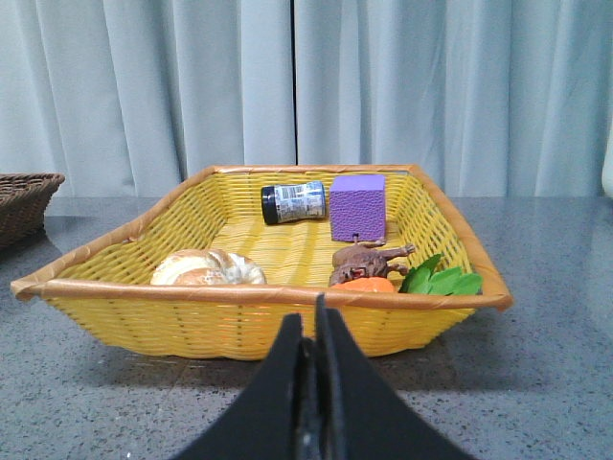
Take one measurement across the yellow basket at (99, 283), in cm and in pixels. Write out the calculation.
Physical size: about 29.0 cm
Edge pixels: (50, 264), (490, 260)
Apparent size = sqrt((490 - 50)^2 + (264 - 260)^2) = 440 px
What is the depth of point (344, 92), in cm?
74.4
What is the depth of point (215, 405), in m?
0.281
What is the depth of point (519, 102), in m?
0.718
